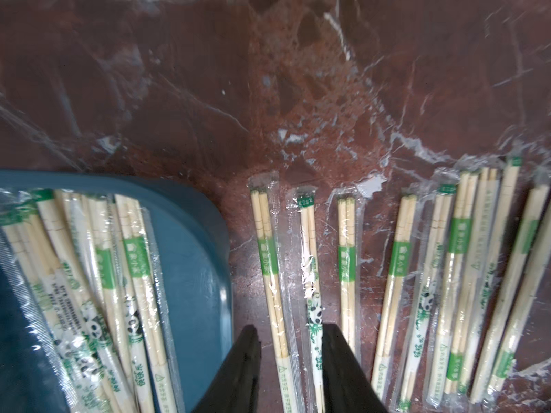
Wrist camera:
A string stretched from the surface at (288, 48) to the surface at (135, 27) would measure 3.4in.
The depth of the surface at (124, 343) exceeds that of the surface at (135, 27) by 1.5in.
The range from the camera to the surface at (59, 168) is 6.1in.
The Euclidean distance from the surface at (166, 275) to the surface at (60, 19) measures 6.0in.
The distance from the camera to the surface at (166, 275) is 6.7in.
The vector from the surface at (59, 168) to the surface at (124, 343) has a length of 4.7in.
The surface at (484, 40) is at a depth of 5.4in.
